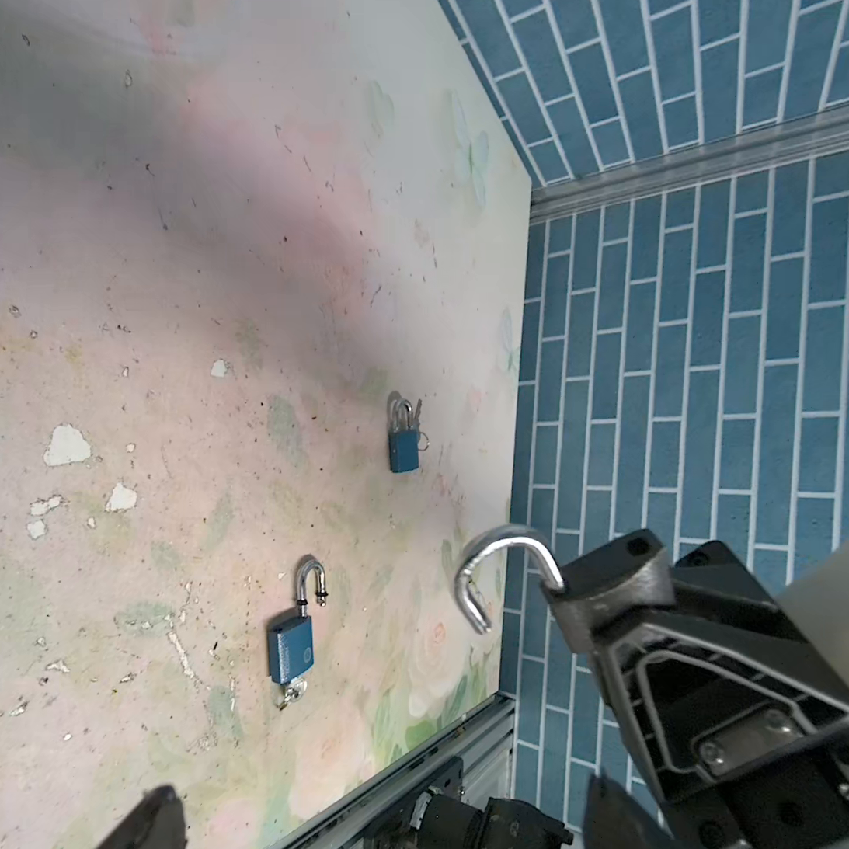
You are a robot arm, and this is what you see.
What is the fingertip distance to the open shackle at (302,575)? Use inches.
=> 11.6
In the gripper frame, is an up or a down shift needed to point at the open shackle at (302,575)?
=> down
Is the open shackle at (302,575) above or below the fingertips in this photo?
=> above
